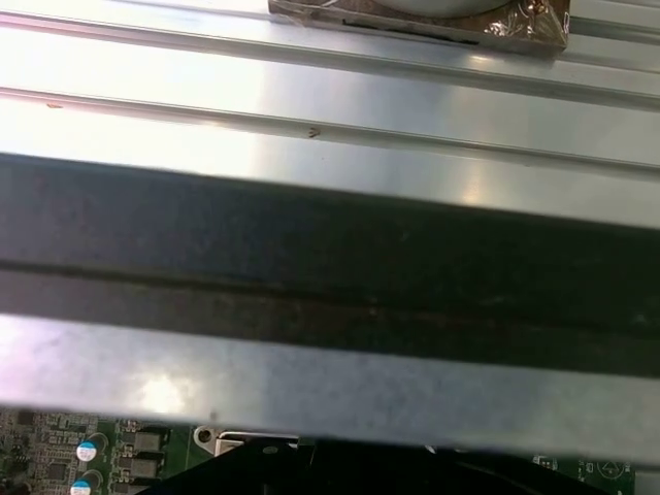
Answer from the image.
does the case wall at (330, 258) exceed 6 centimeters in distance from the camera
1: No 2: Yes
1
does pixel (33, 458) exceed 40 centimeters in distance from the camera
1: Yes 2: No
2
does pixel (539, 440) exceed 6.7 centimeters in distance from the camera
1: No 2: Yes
1
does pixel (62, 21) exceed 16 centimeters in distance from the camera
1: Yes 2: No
1
